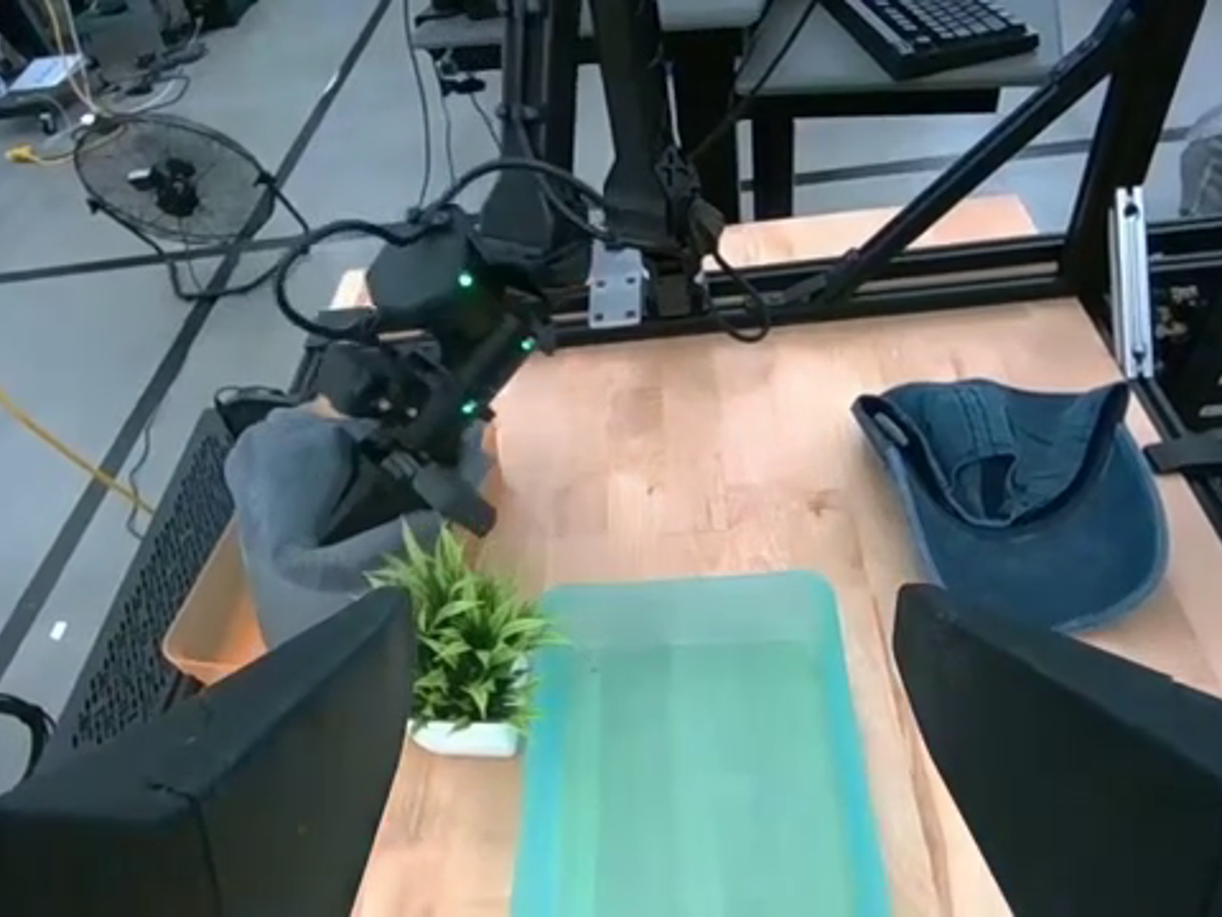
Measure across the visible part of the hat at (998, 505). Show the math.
Real size ≈ 15.5 cm
Edges: (912, 530), (1144, 463)
Size in pixels = √((1144 − 912)² + (530 − 463)²) = 241 px
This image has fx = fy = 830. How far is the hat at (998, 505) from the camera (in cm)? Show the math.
Depth = focal length × real size / size in pixels = 830 × 15.5 / 241 = 53.4 cm
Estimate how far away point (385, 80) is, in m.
3.64
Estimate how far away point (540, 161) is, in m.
0.53
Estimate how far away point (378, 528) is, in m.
0.55
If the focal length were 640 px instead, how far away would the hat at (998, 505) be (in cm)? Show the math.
Depth = focal length × real size / size in pixels = 640 × 15.5 / 241 = 41.2 cm
